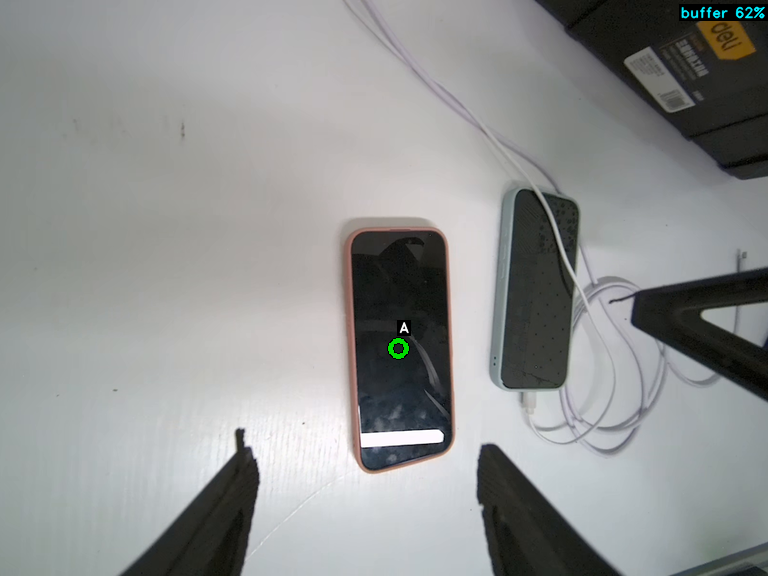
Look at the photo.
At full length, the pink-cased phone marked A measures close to 6 inches.
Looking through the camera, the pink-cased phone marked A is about 8 inches away.
